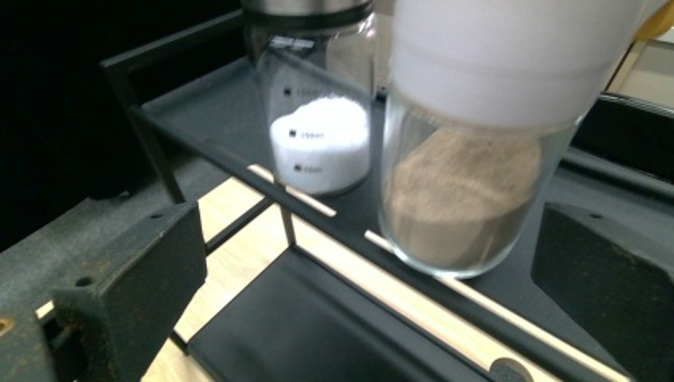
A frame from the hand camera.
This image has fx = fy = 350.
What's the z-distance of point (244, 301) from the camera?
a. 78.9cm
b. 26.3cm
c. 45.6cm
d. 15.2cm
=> c
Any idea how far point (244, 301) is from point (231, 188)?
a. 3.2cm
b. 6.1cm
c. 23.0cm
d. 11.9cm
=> c
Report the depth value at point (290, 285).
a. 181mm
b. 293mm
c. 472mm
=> c
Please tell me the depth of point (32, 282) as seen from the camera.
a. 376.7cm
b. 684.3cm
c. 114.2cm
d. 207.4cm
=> c
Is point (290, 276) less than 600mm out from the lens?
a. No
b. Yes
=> b
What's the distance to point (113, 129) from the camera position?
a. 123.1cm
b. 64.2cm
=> a
